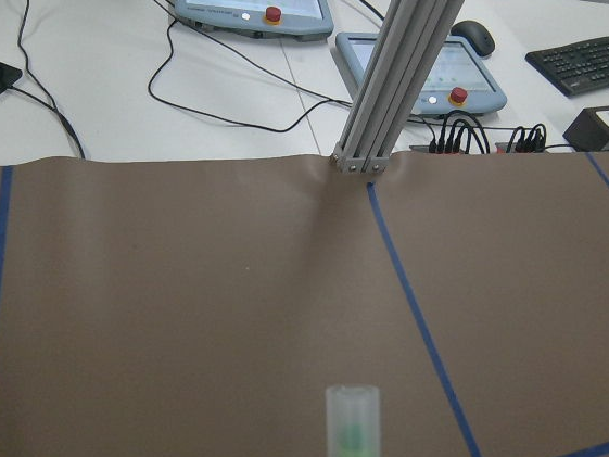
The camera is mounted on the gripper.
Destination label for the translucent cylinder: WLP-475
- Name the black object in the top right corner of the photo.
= It is a computer keyboard.
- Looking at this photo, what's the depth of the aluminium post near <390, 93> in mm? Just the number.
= 558
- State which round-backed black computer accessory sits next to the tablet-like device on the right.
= A black computer mouse sits next to the upper right of that device.
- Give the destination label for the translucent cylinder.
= WLP-475
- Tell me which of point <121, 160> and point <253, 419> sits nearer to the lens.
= point <253, 419>
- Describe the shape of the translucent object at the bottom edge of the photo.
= It looks like an upright cylinder.
